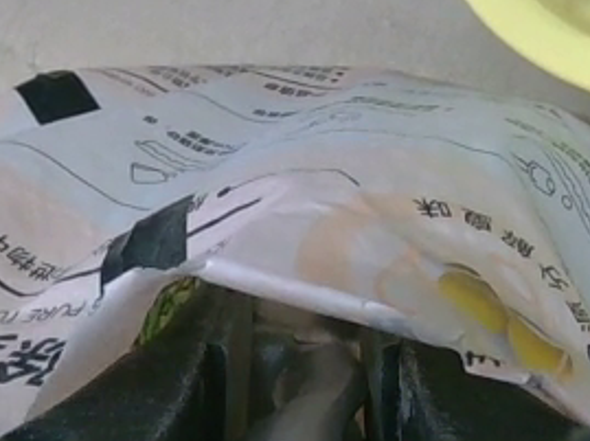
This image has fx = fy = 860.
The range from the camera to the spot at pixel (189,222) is 0.128 metres.
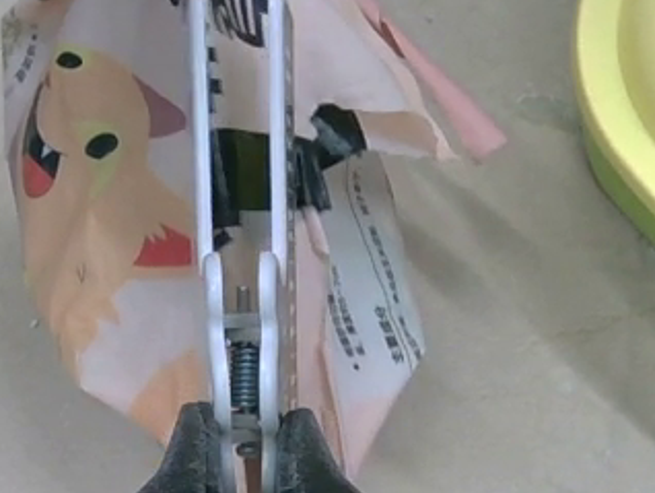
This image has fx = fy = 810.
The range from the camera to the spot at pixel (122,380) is 0.212 metres.
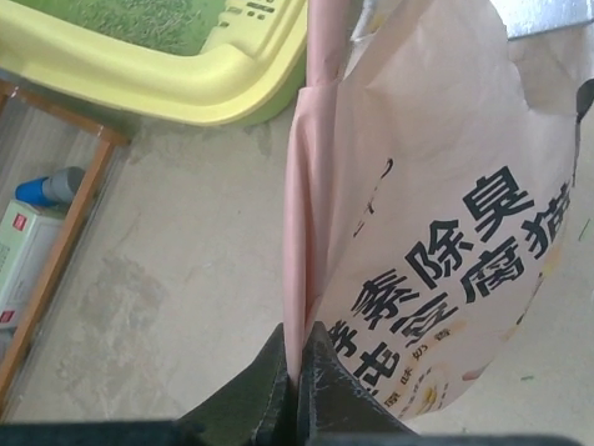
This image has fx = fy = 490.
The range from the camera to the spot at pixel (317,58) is 0.110 metres.
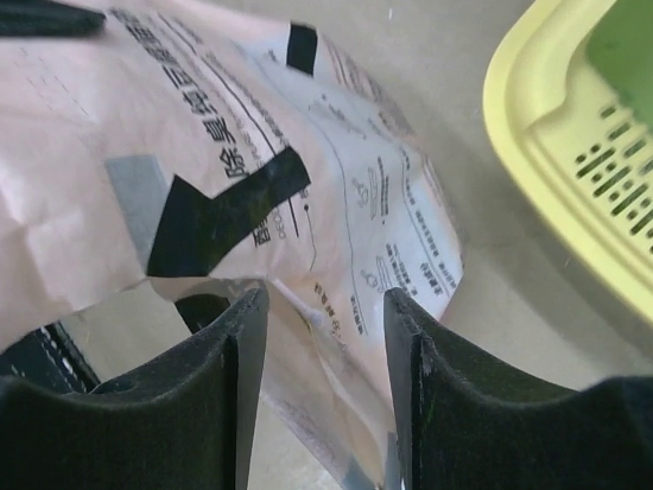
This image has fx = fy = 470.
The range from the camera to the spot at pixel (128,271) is 0.135 metres.
